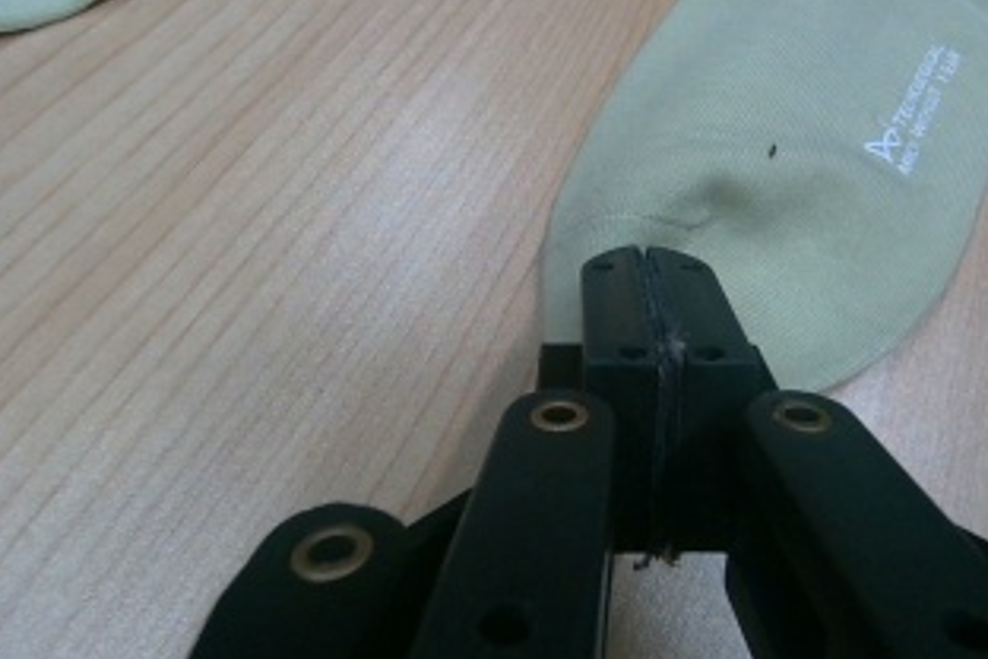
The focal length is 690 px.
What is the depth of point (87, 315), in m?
0.109
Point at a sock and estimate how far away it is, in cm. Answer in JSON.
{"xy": [786, 150], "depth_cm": 12.2}
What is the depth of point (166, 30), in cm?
14.0
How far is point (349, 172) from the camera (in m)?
0.127
